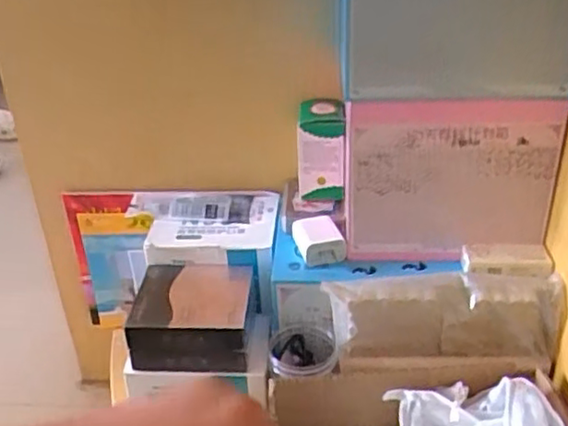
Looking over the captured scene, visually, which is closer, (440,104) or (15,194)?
(440,104)

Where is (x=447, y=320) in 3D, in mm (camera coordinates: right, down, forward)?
(157, 103, 625)

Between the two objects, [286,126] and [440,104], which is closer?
[440,104]

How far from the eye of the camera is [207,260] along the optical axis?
71.4cm

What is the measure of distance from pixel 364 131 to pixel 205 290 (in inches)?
9.43

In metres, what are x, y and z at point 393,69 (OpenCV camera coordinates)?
(0.094, -0.123, 0.558)

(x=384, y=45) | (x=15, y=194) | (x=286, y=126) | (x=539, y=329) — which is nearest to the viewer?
(x=384, y=45)

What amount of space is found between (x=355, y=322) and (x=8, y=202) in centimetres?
110.1

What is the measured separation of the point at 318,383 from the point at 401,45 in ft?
1.014

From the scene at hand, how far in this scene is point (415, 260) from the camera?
65.7cm

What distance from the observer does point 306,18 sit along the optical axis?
609 mm

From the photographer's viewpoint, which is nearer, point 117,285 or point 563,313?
point 563,313

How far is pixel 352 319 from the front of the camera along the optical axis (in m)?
0.624

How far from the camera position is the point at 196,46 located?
0.575 metres

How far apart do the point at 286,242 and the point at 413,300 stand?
0.497 feet

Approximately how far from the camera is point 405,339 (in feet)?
2.075

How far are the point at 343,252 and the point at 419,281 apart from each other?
0.266 feet

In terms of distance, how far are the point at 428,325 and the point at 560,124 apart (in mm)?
219

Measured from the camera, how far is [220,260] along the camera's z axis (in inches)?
28.12

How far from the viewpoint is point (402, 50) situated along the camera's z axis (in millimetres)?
545

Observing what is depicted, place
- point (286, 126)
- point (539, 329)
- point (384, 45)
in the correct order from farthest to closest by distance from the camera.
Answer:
point (286, 126) > point (539, 329) > point (384, 45)

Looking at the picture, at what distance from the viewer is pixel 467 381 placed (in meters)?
0.599

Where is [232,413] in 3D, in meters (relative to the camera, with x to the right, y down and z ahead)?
(-0.017, 0.066, 0.215)
